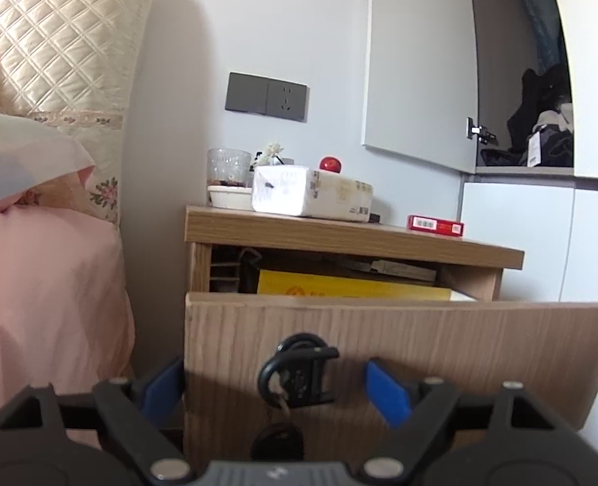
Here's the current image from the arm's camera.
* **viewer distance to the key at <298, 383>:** 126 mm
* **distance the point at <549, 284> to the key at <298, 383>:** 745 mm
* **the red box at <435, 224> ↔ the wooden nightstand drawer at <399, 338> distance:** 424 mm
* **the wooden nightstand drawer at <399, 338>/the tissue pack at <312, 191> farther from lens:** The tissue pack
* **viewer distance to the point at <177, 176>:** 697 mm
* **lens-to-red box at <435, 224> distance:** 529 mm
